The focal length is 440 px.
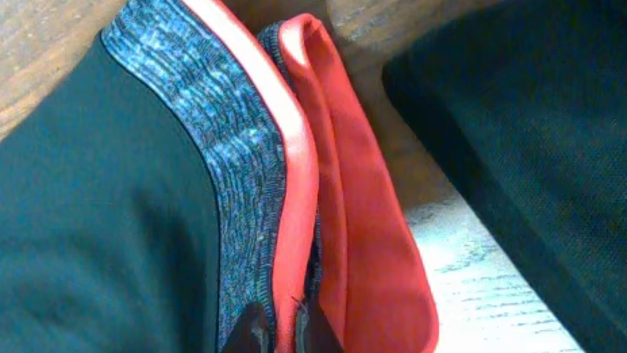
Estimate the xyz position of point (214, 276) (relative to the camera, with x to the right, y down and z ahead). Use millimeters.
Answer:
(-43, 43, 187)

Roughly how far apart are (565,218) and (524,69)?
4.6cm

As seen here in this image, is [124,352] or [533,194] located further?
[124,352]

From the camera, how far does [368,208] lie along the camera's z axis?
140 millimetres

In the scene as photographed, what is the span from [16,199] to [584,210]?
0.257 metres

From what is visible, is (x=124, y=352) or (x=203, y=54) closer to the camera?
(x=203, y=54)

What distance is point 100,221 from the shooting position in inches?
8.10

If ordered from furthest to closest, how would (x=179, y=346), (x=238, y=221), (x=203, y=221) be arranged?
(x=179, y=346), (x=203, y=221), (x=238, y=221)

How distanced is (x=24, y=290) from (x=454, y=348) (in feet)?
0.751

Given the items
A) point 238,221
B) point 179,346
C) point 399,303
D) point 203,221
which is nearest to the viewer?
point 399,303

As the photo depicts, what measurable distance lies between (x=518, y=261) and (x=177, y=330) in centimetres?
14.9

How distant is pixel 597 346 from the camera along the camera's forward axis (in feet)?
0.475

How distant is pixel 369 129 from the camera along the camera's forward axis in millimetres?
144

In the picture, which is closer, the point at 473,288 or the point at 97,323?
the point at 473,288

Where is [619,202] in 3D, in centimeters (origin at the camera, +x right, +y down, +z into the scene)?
(8.7, 0.7, 13.0)

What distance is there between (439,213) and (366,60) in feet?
0.189

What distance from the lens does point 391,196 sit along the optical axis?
0.464 feet

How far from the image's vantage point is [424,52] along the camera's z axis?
138mm

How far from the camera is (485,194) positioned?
0.144 meters

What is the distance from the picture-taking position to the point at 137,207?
195 mm

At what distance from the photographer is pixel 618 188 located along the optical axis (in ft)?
0.423

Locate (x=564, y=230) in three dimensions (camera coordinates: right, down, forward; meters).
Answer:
(0.075, 0.016, 0.136)

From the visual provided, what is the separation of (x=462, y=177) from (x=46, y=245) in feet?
0.687
